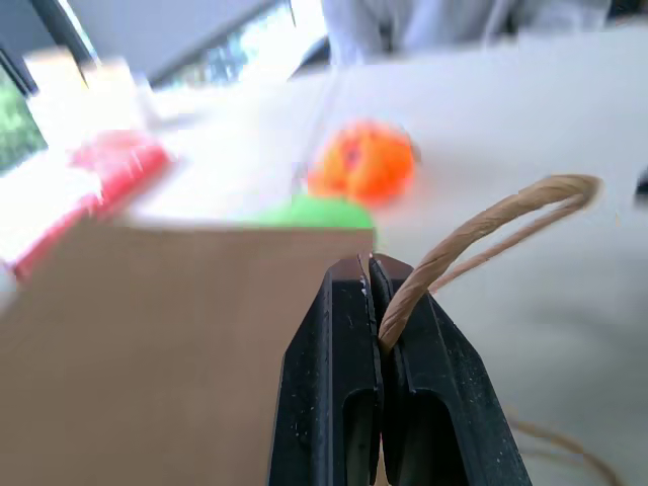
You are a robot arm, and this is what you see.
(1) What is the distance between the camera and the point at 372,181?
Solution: Approximately 31.2 centimeters.
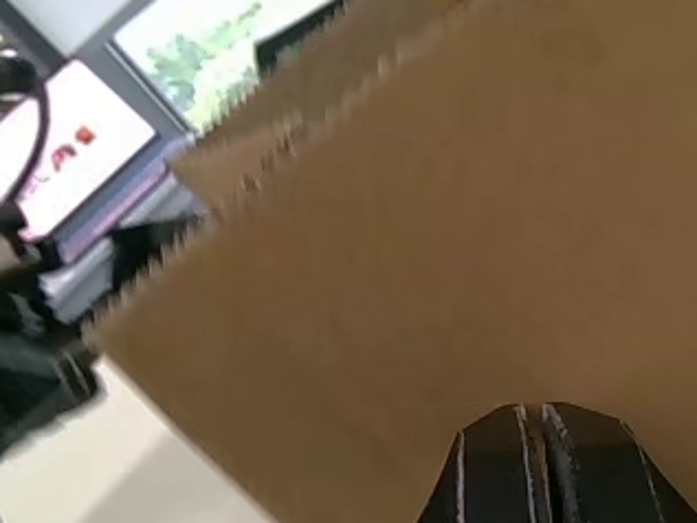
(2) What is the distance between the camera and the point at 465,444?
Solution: Approximately 8.3 centimeters.
